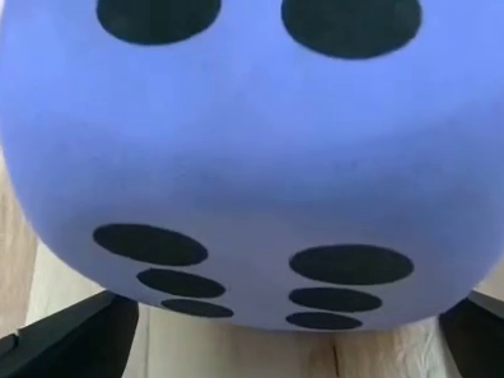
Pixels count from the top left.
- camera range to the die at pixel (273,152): 4.6 cm
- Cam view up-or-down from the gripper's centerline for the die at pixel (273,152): up
